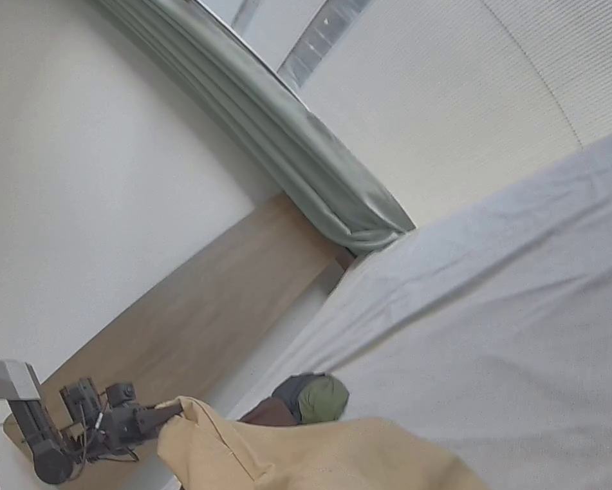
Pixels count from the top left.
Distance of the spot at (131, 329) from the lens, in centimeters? Looks like 98.5cm.
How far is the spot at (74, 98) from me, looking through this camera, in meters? Its depth is about 1.305m.
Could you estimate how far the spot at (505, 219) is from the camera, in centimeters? Close to 81.9cm.
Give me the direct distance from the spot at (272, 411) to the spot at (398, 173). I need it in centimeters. Estimated: 110.7cm.
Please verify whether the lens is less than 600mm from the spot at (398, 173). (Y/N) N
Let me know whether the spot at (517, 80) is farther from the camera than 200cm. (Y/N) N
